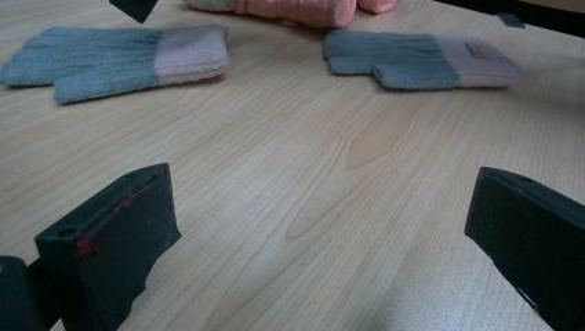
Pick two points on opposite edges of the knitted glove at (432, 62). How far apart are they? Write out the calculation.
Real span ≈ 15.9 cm
Opposite edges: (325, 56), (518, 68)
Span in pixels = √((518 − 325)² + (68 − 56)²) = 193 px
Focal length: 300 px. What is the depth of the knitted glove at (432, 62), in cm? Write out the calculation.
Distance from the camera = focal length × real span / span in pixels = 300 × 15.9 / 193 = 24.7 cm
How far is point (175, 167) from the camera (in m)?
0.165
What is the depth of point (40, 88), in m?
0.210
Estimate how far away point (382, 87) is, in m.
0.240
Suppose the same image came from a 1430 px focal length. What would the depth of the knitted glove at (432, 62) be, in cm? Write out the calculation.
Distance from the camera = focal length × real span / span in pixels = 1430 × 15.9 / 193 = 117.8 cm
